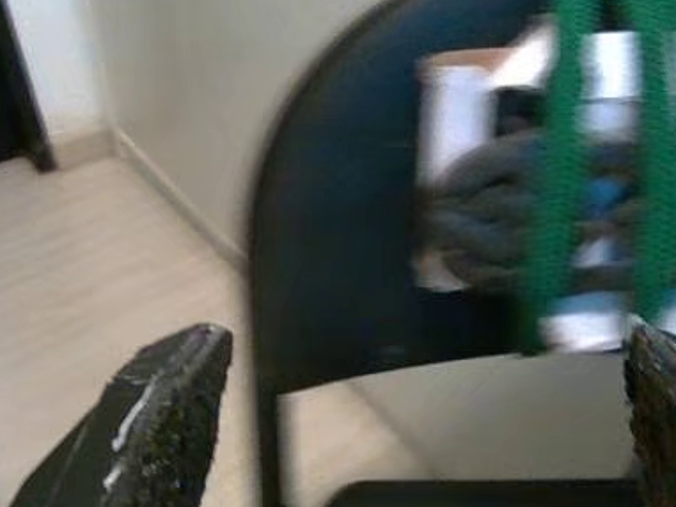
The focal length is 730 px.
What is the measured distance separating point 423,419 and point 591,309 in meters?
0.571

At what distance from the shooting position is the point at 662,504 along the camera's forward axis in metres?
0.095

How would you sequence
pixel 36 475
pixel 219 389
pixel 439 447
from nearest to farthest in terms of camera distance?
pixel 36 475, pixel 219 389, pixel 439 447

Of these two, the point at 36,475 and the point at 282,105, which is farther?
the point at 282,105

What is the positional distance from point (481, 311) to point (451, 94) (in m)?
0.100

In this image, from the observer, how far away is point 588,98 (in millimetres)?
265

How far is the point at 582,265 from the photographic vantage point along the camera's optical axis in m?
0.284

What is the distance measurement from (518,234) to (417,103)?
6.6 cm

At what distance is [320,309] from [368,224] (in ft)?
0.151

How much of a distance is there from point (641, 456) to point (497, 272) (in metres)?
0.184

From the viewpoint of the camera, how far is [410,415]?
2.827ft

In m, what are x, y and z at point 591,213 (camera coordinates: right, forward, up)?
(0.096, 0.275, 0.015)

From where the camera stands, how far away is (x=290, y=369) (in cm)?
33.6

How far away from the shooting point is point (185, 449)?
0.091 m

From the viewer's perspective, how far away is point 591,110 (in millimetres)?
268

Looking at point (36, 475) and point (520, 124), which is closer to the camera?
point (36, 475)

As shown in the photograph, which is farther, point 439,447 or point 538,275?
point 439,447

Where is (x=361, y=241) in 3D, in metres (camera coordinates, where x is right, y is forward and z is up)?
(0.010, 0.311, 0.005)

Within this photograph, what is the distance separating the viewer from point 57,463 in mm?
76

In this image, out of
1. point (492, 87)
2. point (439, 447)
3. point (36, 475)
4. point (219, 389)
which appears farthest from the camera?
point (439, 447)

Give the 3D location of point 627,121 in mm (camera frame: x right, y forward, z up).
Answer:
(107, 267, 49)

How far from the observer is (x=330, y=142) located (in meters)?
0.298
